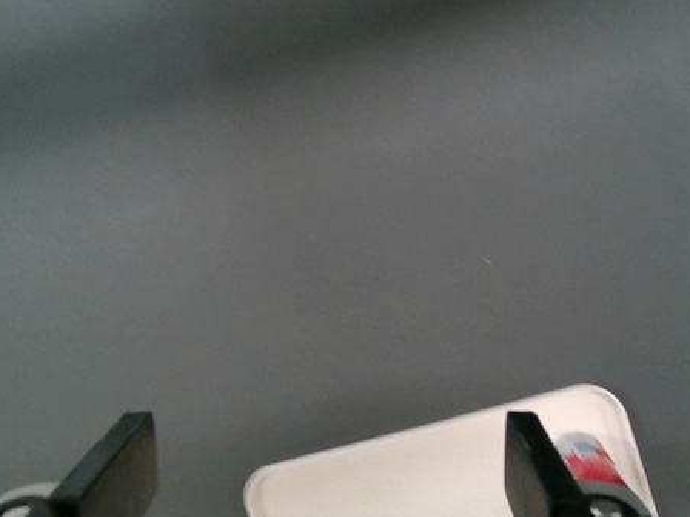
(1) Does point (421, 63) fall at a range of less than 100 centimeters from the camera?
Solution: Yes.
(2) What is the distance between the camera and point (646, 290) (cm)? Leave out the unit.
Solution: 54.9
(3) camera to point (36, 248) distance pls
Report lengths in cm. Leave out the unit.
Solution: 63.9
(4) What is the depth value of point (350, 142) (cm)? Leave out the unit.
Solution: 58.0
(5) What's the depth to point (137, 108) (cm)? Leave out the unit.
Solution: 60.9
